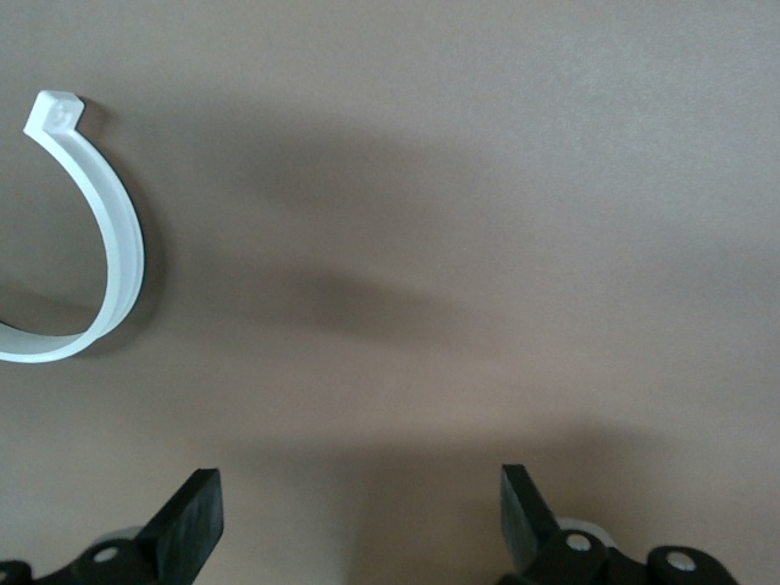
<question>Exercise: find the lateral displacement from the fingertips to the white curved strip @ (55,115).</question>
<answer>left: 0.170 m</answer>
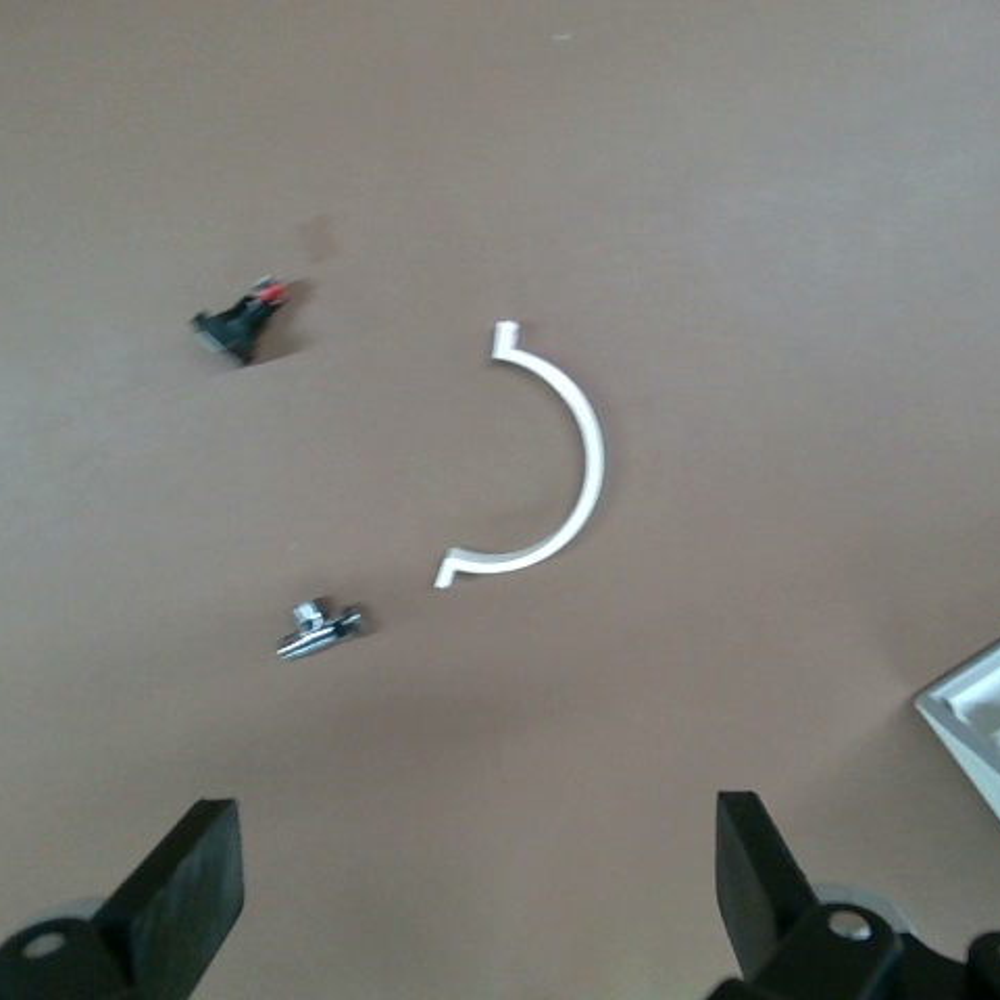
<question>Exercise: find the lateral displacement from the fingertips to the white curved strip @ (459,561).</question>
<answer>left: 0.045 m</answer>
